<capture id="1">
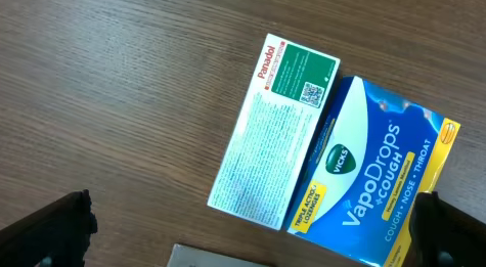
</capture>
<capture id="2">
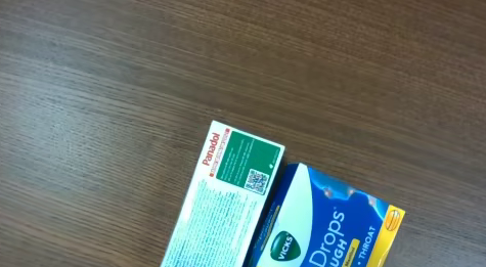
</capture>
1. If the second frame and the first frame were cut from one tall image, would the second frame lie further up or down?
up
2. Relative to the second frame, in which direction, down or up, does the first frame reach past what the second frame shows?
down
